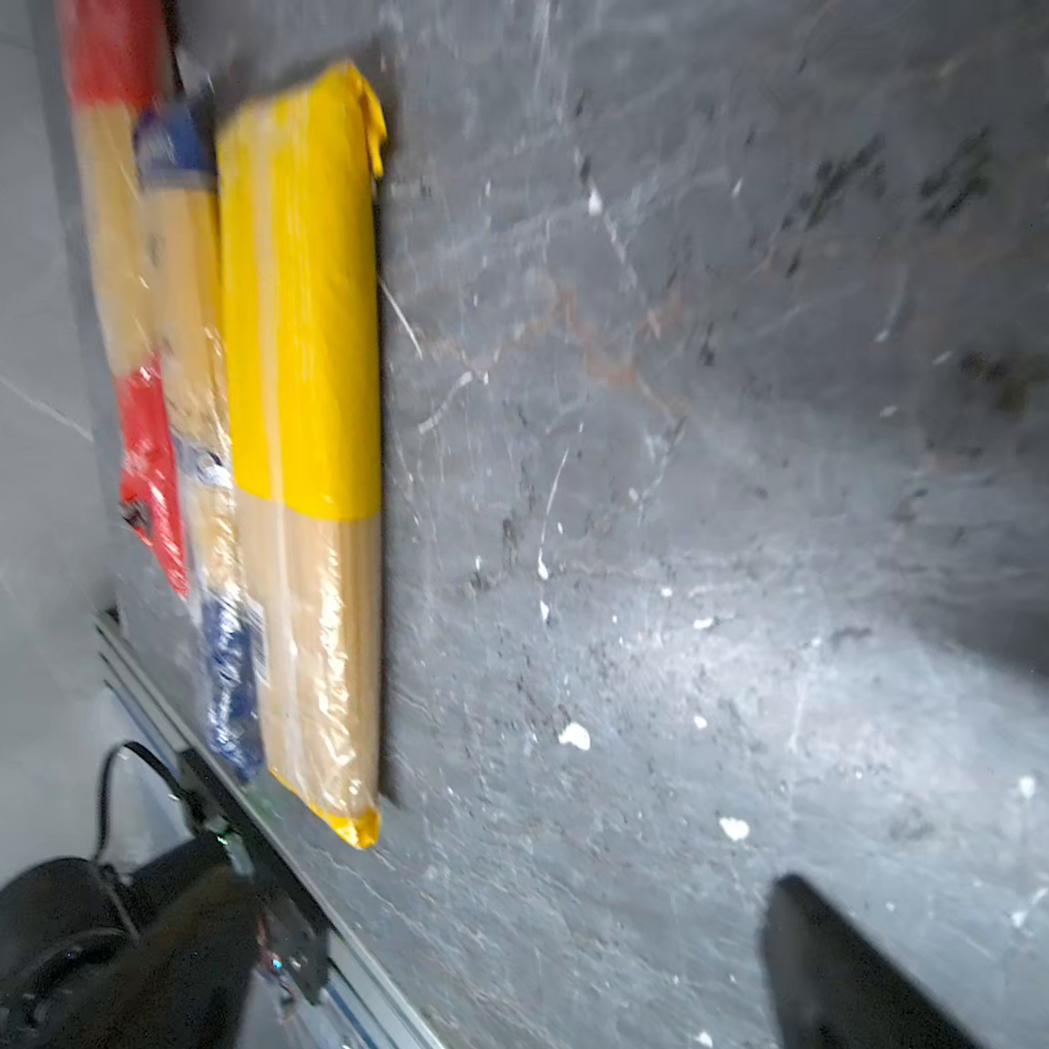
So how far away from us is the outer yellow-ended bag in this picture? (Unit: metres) 0.187 metres
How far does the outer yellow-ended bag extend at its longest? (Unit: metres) 0.255 metres
